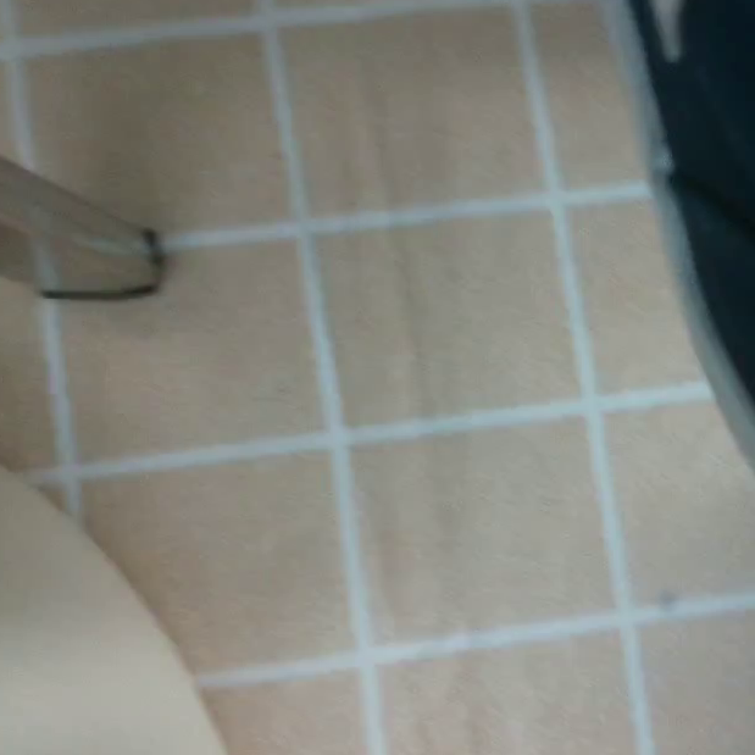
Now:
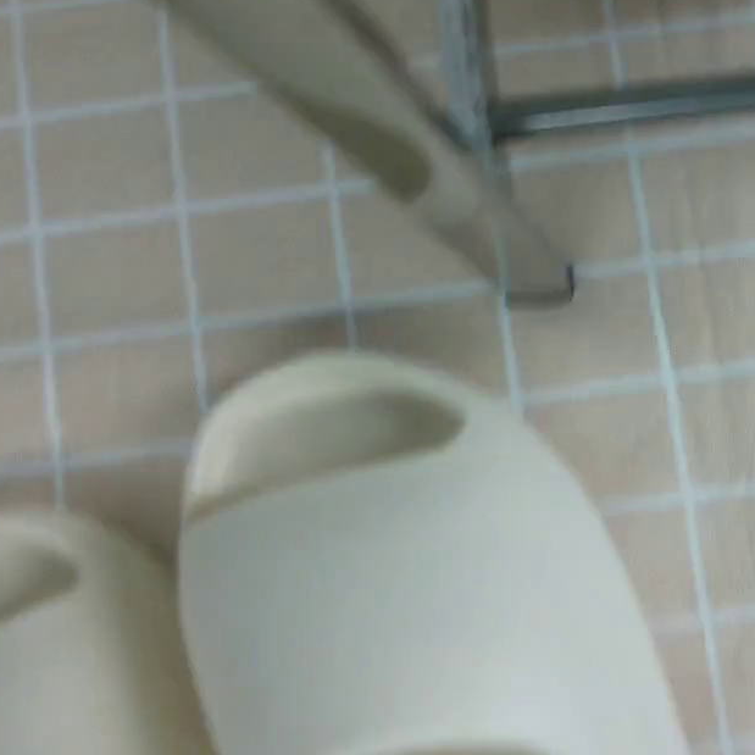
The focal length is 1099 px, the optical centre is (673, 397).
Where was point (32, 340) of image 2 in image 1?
out of view
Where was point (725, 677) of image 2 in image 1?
out of view
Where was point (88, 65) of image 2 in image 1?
out of view
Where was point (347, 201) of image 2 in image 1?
out of view
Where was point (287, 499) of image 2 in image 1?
out of view
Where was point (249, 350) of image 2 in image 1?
out of view
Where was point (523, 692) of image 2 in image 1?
out of view
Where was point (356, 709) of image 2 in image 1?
out of view
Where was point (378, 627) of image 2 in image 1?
out of view
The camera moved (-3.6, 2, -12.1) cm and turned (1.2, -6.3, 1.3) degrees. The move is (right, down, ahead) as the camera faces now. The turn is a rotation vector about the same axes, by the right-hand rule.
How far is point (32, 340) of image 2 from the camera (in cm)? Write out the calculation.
Match in image 1: out of view, so can't triangulate
Depth by eye ≈ 34.3 cm
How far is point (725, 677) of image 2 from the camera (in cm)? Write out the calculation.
Match in image 1: out of view, so can't triangulate
Depth by eye ≈ 32.2 cm
